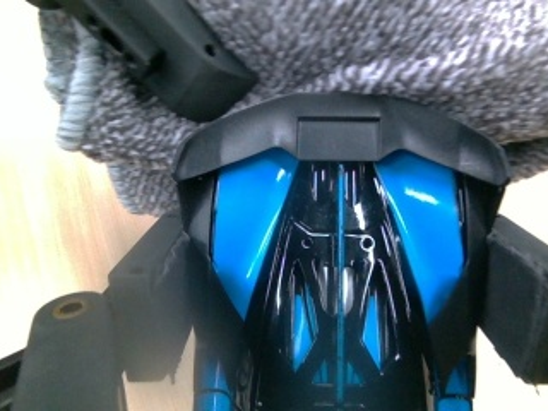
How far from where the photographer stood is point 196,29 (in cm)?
7.4

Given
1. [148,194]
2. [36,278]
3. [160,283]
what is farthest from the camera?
[36,278]

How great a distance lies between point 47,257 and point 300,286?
0.617 ft

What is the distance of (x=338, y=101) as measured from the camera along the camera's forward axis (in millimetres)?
74

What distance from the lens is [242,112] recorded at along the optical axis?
7.7 cm

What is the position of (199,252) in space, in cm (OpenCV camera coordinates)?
(-1.5, 0.9, 7.6)

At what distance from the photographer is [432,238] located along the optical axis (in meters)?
0.069

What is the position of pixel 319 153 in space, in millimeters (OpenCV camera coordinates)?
(9, -10, 74)

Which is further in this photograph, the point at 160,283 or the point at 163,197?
the point at 163,197

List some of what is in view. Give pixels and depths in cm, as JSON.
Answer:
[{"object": "car", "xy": [339, 264], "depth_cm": 7.1}, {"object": "sock", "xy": [410, 59], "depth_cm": 7.6}]

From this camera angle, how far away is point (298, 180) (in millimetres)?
76

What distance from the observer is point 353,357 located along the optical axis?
7.2cm

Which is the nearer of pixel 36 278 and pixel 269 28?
pixel 269 28

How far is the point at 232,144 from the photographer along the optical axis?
0.075m

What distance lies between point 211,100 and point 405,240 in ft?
0.164

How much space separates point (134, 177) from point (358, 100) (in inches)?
2.41

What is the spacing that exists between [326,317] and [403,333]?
15 mm

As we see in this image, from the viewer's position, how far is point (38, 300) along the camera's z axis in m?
0.198
